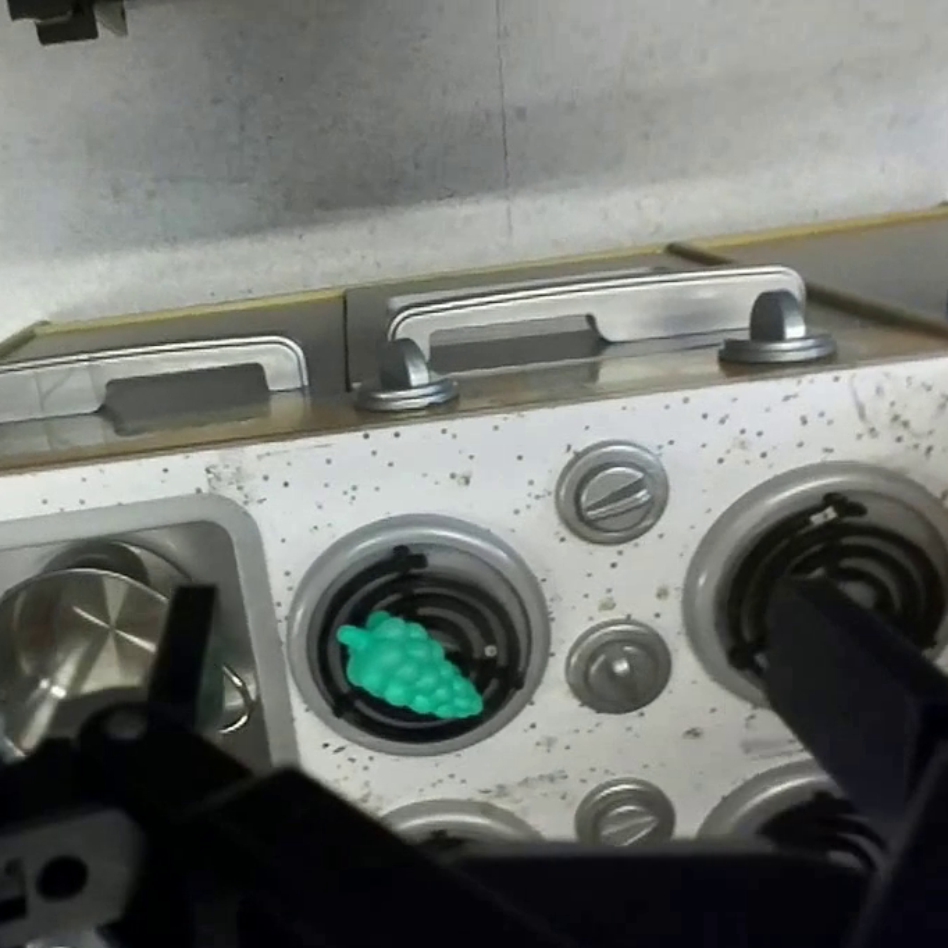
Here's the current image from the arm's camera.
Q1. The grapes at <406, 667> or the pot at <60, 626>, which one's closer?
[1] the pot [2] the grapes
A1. [2] the grapes

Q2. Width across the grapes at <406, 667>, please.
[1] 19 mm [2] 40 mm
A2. [2] 40 mm

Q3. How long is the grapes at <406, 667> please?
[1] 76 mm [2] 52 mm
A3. [1] 76 mm

